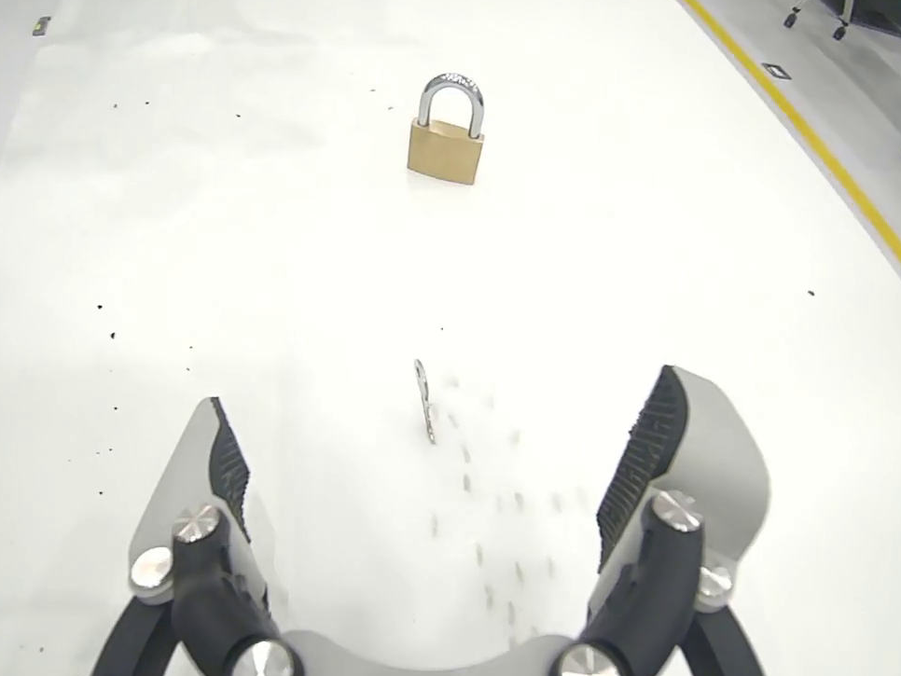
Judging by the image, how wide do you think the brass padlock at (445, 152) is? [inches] roughly 1.5 inches
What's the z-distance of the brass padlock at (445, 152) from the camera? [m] roughly 0.266 meters
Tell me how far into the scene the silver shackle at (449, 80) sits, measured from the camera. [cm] roughly 24.0 centimeters
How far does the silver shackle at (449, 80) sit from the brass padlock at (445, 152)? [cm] roughly 3.8 centimeters
